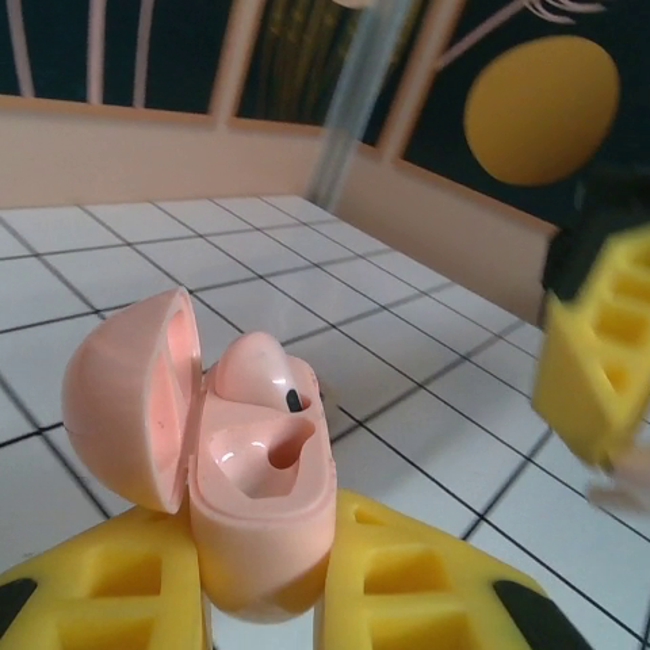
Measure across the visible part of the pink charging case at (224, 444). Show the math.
Physical span ≈ 4.7 cm
Endpoints: (107, 318), (327, 555)
Span in the image = √((327 − 107)² + (555 − 318)²) = 323 px
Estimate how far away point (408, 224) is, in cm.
82.2
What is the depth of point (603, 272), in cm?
13.4
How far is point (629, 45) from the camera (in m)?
0.61
